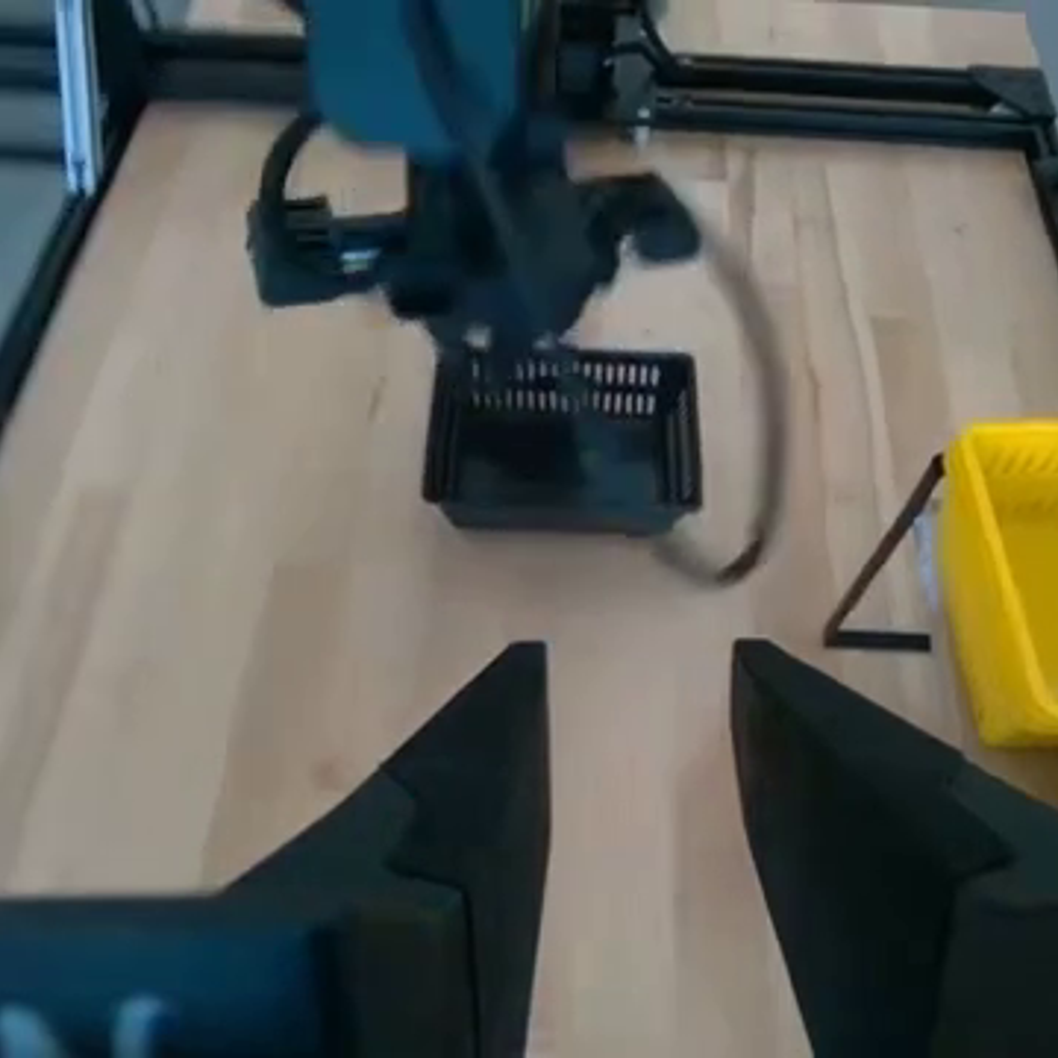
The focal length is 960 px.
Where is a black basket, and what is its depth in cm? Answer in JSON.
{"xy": [562, 442], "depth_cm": 58.8}
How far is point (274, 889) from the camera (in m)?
0.057
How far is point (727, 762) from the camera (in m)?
0.510
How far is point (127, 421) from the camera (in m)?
0.611
